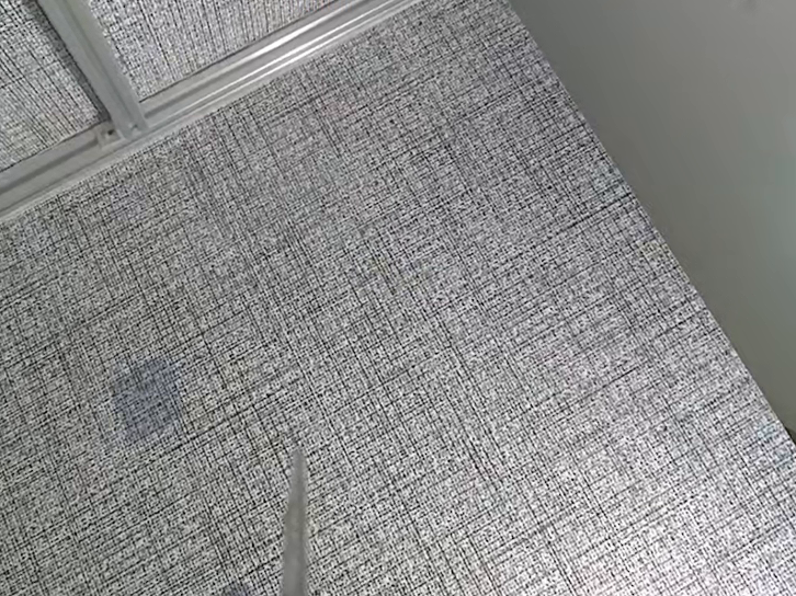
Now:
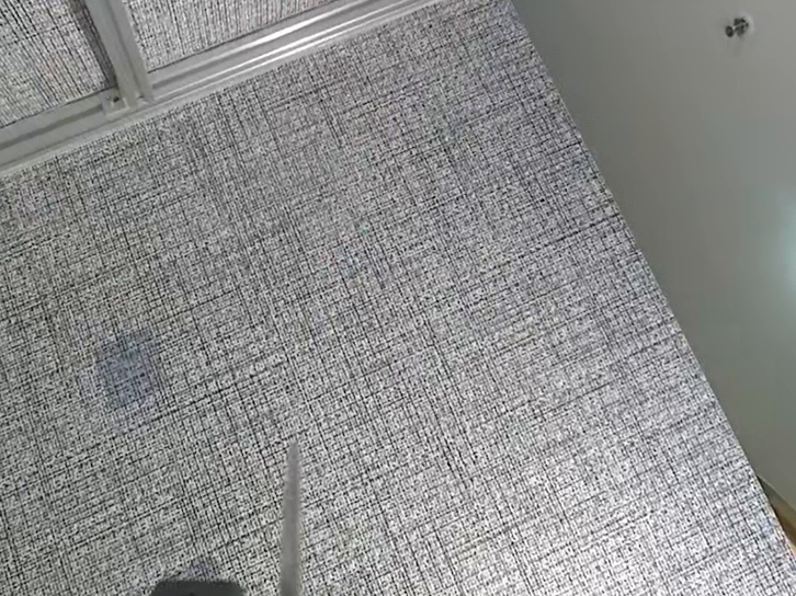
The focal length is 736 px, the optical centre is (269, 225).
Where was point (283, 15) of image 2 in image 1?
[269, 30]
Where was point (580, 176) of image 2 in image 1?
[587, 159]
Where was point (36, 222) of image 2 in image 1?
[43, 262]
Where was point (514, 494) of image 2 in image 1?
[547, 492]
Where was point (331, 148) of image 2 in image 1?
[330, 157]
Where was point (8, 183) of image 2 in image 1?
[12, 226]
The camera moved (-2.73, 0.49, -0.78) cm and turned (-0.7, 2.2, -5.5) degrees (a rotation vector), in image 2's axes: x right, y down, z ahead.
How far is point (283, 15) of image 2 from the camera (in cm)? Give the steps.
In image 1: (269, 30)
Lens distortion: small, but non-square pixels can throw off triangulation
Depth ≈ 84.1 cm
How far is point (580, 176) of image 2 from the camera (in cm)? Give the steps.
In image 1: (587, 159)
Lens distortion: small
Corrected for the turn = (587, 159) rotated by (0.7, -2.2, 5.5) degrees = (559, 180)
Parallax in x = 559 − 580 = -21 px
Pixels from centre = 559 − 269 = 290 px
Depth = (focal length × move right − pixels from centre × move ahead) / parallax = (736 × (-2.73) − 290 × (-0.78)) / (-21) = (-2009.28 − (-226.2)) / (-21) = -1783.08 / (-21) = 84.9 cm
